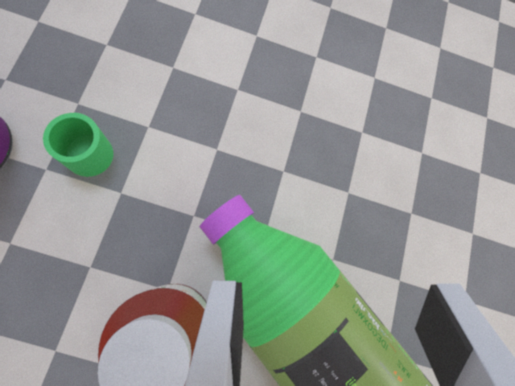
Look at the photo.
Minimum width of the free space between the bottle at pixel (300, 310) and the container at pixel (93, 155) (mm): 76 mm
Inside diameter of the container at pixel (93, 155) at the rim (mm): 24 mm
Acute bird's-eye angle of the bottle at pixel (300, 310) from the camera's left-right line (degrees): 51°
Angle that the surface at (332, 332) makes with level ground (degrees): 5°
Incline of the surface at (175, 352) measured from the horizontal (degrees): 0°
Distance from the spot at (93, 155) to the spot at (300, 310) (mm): 146 mm
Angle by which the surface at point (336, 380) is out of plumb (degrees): 72°
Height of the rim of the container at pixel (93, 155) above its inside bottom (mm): 26 mm
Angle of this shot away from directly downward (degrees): 15°
